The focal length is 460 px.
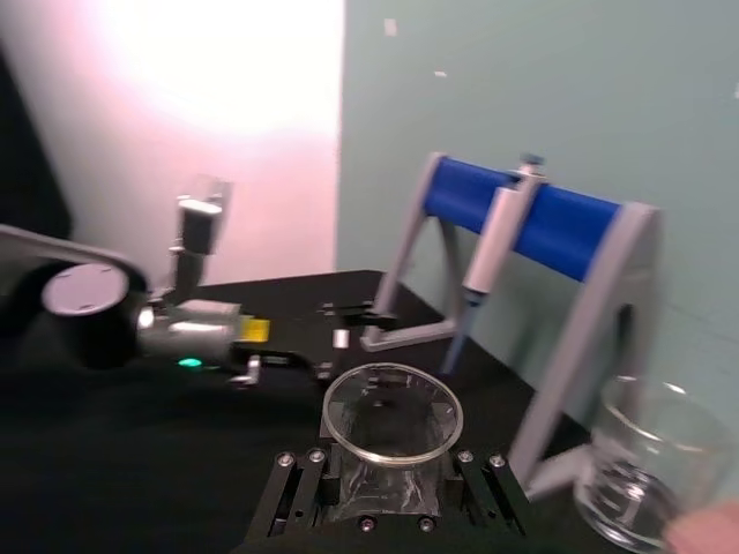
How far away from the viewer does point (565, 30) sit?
48.9cm

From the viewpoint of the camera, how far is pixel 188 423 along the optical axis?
47.6 centimetres

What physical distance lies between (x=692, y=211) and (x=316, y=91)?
0.818 meters

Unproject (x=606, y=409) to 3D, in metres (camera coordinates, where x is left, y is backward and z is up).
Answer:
(-0.198, -0.371, -0.109)

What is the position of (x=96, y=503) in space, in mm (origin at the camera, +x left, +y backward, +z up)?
(227, -379, -191)

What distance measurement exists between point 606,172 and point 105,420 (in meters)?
0.578

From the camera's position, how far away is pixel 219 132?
0.973 m

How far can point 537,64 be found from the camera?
0.527 m

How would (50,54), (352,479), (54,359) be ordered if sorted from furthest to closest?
(50,54), (54,359), (352,479)

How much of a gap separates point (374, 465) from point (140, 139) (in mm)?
968

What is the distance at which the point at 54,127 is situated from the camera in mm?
861

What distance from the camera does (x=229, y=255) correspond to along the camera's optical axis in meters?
1.093

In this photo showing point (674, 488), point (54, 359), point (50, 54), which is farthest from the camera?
point (50, 54)

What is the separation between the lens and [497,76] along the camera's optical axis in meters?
0.588

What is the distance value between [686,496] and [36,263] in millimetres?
555

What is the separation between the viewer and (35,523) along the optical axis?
360 mm

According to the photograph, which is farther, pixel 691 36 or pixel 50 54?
pixel 50 54

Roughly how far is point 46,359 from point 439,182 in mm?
535

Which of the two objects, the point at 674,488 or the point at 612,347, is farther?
the point at 612,347

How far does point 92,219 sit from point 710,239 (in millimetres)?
1042

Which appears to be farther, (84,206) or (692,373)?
(84,206)

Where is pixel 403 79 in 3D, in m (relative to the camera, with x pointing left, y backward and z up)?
(-0.065, -0.794, 0.348)

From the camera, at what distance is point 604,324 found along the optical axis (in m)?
0.364
